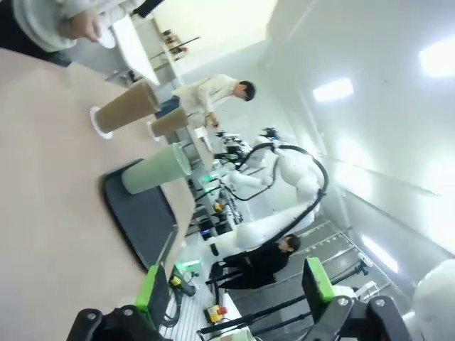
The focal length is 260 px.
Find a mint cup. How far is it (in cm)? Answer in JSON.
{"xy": [168, 166], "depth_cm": 59.0}
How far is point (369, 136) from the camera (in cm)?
276.8
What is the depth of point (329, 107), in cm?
340.0
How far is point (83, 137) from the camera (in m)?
0.503
